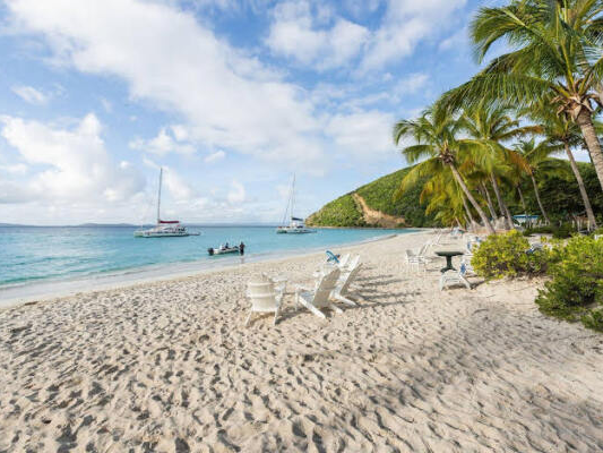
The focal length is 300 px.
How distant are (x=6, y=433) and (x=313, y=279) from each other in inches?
305

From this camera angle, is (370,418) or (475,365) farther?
(475,365)

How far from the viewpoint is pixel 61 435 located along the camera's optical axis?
2.42 metres

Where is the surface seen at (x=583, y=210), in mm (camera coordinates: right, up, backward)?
(24431, 1403, -24958)

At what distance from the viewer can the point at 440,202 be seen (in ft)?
105

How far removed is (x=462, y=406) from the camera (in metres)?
2.54

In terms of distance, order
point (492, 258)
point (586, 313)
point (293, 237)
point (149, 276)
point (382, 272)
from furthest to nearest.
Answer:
point (293, 237), point (149, 276), point (382, 272), point (492, 258), point (586, 313)

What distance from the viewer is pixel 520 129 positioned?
51.9 ft

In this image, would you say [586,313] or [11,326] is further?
[11,326]

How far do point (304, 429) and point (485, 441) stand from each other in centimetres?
132

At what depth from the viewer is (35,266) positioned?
19.0 m

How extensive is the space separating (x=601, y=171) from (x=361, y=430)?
6659 mm

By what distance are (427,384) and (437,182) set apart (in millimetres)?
19056

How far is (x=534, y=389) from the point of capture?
9.01ft

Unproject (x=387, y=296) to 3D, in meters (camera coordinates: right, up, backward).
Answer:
(1.90, -1.53, -6.52)

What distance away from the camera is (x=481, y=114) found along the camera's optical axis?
15.3m

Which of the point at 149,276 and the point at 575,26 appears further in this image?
the point at 149,276

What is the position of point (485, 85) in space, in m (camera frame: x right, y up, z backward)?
(4.21, 3.20, -6.66)

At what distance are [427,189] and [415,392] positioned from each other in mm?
19267

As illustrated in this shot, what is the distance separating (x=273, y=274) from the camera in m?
11.4

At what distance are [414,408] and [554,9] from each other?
725cm

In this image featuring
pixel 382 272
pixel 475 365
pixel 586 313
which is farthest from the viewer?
pixel 382 272

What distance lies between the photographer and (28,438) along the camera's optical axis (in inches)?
94.5
